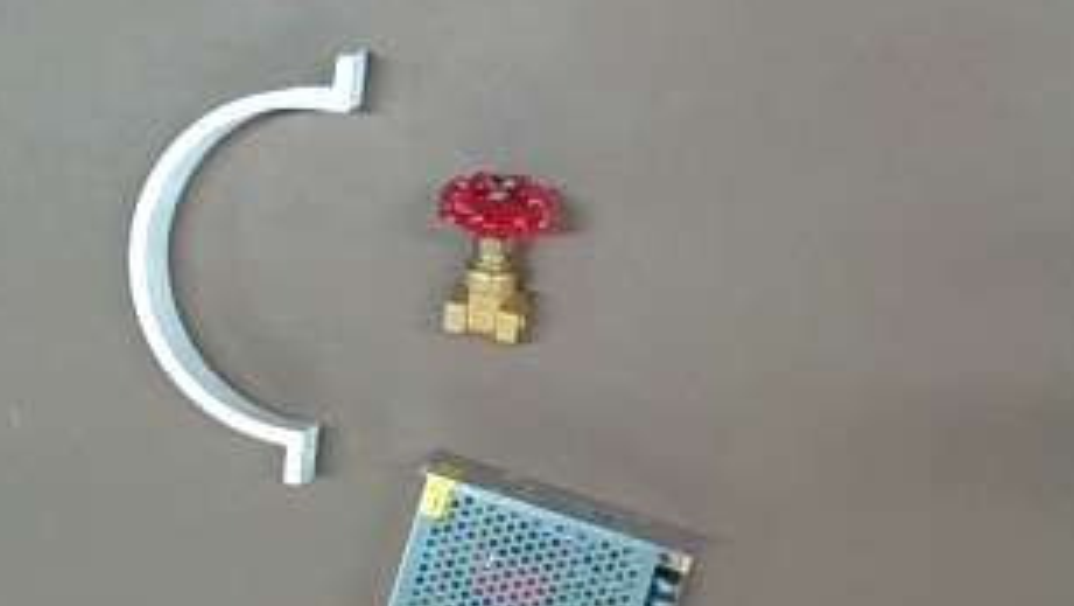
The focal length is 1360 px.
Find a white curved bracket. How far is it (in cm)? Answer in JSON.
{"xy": [173, 348], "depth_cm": 62.2}
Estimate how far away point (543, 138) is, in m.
0.626
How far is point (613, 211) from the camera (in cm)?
62.9
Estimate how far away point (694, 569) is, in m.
0.646
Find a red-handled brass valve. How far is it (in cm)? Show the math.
Location: (502, 208)
Edges: (496, 176), (496, 341)
Apparent span = 341 - 176 = 165 px
Actual span: about 7.4 cm
Distance = focal length * actual span / apparent span = 1360 * 7.4 / 165 = 61.0 cm
